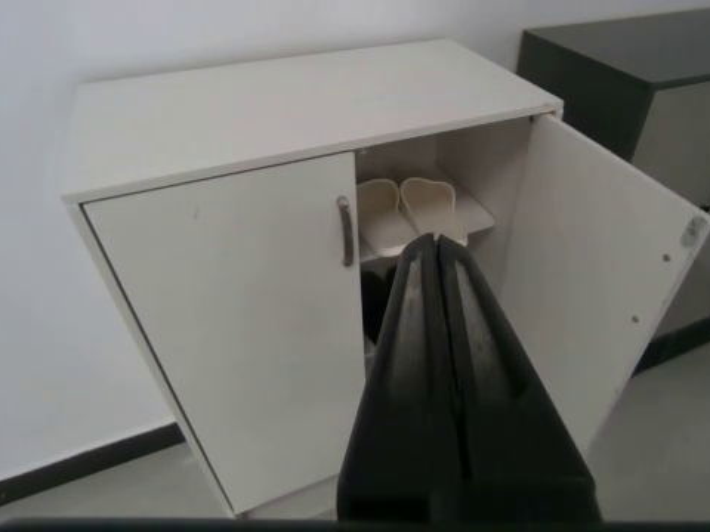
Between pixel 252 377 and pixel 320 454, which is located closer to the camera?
pixel 252 377

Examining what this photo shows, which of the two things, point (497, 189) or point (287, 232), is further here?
point (497, 189)

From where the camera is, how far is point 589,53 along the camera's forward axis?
594 millimetres

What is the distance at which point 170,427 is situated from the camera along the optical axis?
93.0 centimetres

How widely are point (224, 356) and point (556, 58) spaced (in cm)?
57.0

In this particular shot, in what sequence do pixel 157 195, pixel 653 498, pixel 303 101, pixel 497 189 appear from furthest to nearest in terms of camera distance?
pixel 653 498, pixel 497 189, pixel 303 101, pixel 157 195

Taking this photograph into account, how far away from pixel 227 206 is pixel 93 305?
0.427m

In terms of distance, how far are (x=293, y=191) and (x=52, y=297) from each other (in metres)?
0.464

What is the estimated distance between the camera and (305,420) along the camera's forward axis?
0.644 metres

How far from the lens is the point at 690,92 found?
0.533 m

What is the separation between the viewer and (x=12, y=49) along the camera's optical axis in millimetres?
515

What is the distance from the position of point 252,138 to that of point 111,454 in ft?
2.516

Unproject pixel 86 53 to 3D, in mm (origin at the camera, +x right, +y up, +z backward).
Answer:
(-281, 224, -538)

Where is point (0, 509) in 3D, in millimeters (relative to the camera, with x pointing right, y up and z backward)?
(-615, -425, -894)

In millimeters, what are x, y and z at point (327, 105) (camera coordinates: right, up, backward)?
(-24, 150, -458)

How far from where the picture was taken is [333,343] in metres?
0.567

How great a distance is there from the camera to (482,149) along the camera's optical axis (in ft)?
2.042

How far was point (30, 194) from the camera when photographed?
0.603 meters

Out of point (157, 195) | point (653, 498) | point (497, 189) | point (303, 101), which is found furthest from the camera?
point (653, 498)

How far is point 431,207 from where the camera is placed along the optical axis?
63.1 centimetres

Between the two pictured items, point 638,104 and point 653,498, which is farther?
point 653,498

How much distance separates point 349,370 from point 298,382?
2.68 inches

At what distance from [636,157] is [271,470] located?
63.4 cm
